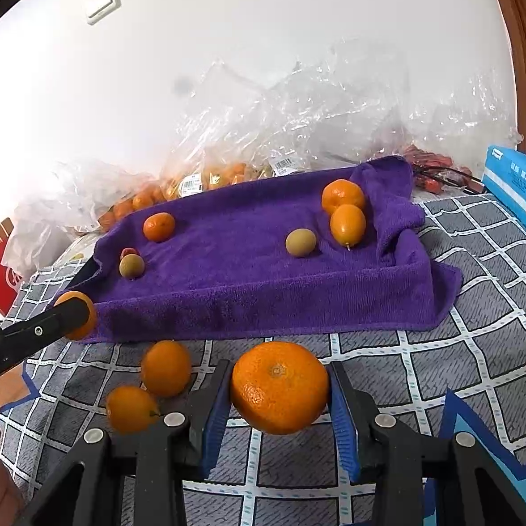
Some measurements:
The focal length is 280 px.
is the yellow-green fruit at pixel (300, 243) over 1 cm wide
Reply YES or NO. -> YES
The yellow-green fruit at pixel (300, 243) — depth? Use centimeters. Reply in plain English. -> 21.9 cm, roughly.
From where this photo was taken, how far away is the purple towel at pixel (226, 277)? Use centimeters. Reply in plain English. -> Close to 23.0 cm.
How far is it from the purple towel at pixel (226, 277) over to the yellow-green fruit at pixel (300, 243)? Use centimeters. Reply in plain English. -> Roughly 6.9 cm in a straight line.
